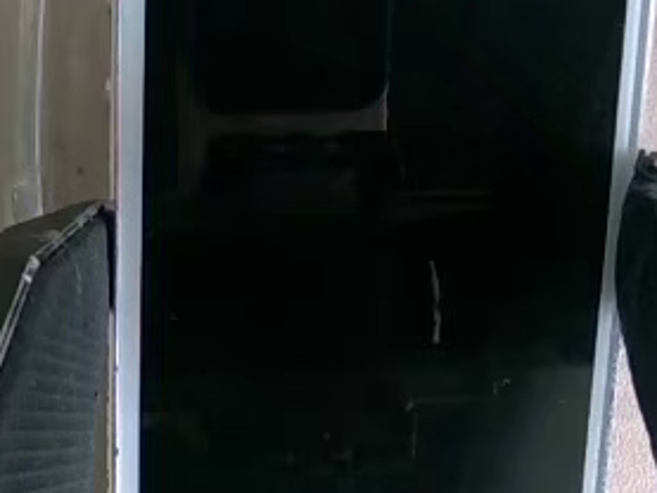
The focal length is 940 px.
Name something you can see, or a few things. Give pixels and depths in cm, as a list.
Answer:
- white smartphone [380,216]: 9.7 cm

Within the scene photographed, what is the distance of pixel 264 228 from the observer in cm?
9.7

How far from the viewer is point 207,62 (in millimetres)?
94

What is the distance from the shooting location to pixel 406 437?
0.101 m

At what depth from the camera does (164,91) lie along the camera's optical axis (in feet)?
0.308

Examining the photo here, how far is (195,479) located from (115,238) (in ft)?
0.089

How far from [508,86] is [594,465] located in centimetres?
4.2

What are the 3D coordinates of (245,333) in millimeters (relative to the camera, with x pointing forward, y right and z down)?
(99, -9, 9)

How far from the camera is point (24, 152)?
0.114 m

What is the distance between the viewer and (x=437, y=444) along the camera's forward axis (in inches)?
4.01

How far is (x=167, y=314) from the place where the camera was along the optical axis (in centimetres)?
9.8

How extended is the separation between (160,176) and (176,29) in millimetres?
15

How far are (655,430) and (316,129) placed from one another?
44 millimetres

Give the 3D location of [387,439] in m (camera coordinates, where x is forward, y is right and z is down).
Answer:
(0.101, 0.006, 0.020)

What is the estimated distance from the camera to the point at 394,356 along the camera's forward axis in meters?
0.100
